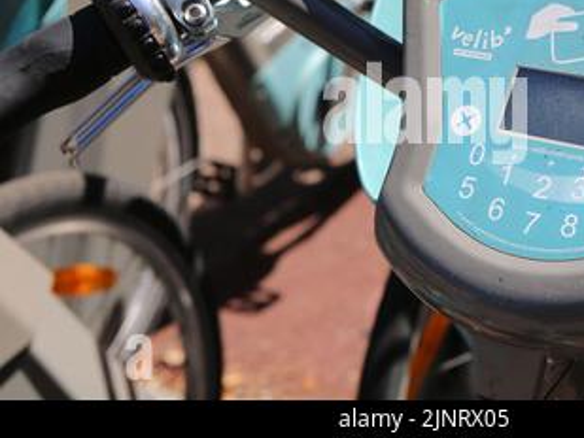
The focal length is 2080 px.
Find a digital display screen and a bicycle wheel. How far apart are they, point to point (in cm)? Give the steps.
Digital display screen: pixel (567, 108), depth ≈ 114.4 cm
Bicycle wheel: pixel (414, 352), depth ≈ 181.8 cm
Gap across the image ≈ 22.2 cm
Depth gap = 181.8 - 114.4 = 67.4 cm
Straight-line distance = sqrt(gap across the image^2 + depth gap^2) = sqrt(22.2^2 + 67.4^2) = 71.0 cm
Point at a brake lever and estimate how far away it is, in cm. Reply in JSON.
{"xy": [188, 46], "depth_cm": 118.6}
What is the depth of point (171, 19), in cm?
116.8
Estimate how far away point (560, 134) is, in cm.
113.8
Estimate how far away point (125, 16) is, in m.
1.14
